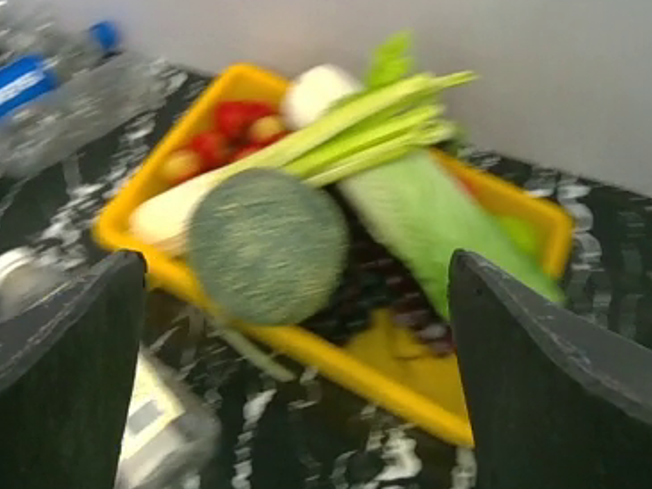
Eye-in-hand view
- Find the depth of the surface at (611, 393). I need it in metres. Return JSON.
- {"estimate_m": 0.078}
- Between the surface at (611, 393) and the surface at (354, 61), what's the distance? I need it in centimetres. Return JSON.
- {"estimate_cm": 66.2}
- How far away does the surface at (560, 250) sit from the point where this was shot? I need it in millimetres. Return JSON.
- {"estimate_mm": 652}
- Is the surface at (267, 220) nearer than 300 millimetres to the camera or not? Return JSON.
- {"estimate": false}
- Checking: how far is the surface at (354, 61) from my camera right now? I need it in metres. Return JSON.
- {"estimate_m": 0.708}
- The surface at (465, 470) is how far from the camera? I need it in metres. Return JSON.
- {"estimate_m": 0.596}
